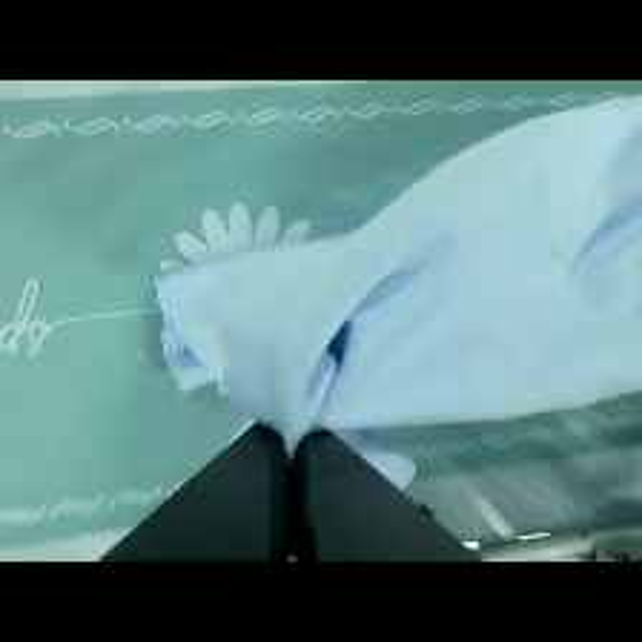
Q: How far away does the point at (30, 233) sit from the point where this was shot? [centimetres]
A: 40.6 centimeters.
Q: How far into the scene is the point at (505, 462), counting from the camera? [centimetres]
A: 48.3 centimeters.
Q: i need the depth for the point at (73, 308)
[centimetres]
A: 41.3 centimeters.
